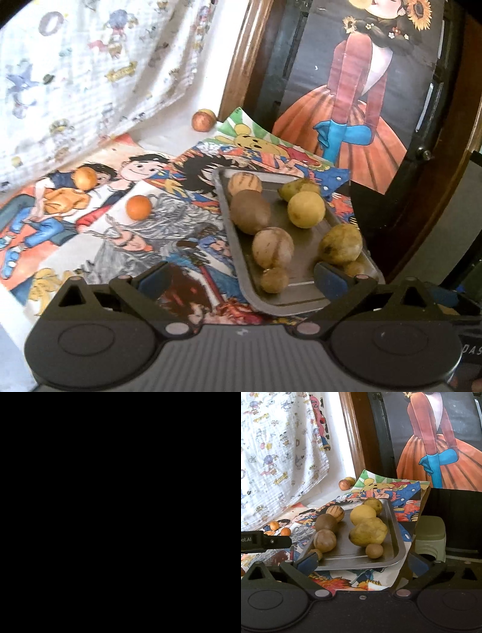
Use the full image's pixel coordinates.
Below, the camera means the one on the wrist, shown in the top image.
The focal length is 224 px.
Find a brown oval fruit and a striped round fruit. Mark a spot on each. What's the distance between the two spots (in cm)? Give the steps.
Brown oval fruit: pixel (250, 211), depth ≈ 27.0 cm
Striped round fruit: pixel (273, 248), depth ≈ 23.0 cm
Difference in the image plane ≈ 4.4 cm
Depth difference = 27.0 - 23.0 = 4.0 cm
Total distance = √(difference in the image plane² + depth difference²) = √(4.4² + 4.0²) = 5.9 cm
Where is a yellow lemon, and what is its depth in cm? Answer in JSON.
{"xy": [306, 208], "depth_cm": 31.1}
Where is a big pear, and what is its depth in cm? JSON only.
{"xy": [341, 243], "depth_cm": 25.1}
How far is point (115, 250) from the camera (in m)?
0.202
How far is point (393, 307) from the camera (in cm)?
6.0
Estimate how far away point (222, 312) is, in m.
0.184
